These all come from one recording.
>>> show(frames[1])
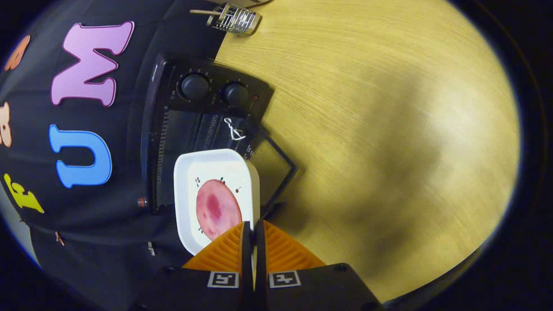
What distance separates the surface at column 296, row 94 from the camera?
Roughly 27.8 centimetres
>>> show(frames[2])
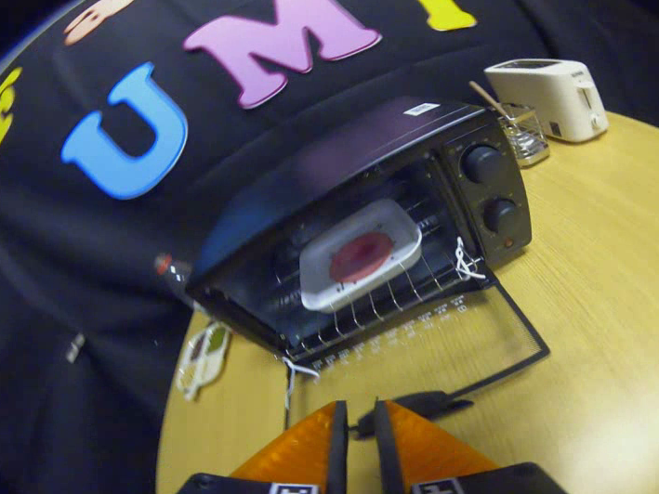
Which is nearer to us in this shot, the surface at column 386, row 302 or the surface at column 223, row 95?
The surface at column 386, row 302
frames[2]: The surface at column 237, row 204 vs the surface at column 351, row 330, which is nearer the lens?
The surface at column 351, row 330
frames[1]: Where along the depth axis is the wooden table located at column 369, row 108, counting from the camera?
Roughly 19.5 centimetres
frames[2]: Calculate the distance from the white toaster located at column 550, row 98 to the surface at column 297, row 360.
Roughly 57.8 centimetres
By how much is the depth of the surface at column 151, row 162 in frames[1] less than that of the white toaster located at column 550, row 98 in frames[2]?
9.5 centimetres
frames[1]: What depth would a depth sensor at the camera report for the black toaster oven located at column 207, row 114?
Roughly 24.8 centimetres
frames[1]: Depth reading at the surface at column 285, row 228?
Roughly 31.0 centimetres
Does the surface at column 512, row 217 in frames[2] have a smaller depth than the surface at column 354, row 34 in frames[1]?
No
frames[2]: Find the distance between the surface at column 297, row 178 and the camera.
Roughly 29.7 centimetres
